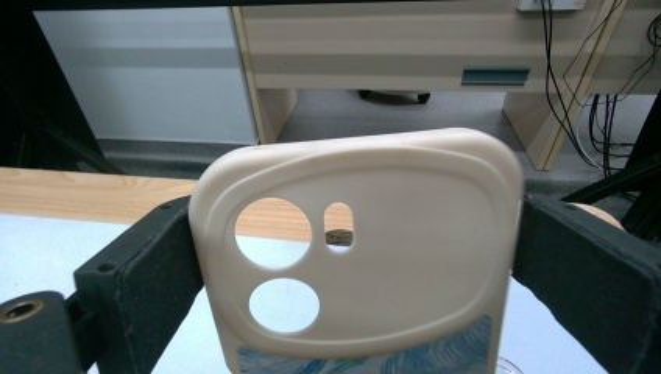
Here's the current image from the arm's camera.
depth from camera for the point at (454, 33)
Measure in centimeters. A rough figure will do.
111 cm
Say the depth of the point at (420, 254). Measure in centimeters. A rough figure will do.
8 cm
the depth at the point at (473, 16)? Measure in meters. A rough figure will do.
1.06 m
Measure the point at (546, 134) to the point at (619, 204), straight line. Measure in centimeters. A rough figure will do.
35 cm
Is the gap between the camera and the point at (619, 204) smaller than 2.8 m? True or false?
true
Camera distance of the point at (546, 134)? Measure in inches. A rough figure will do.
52 in
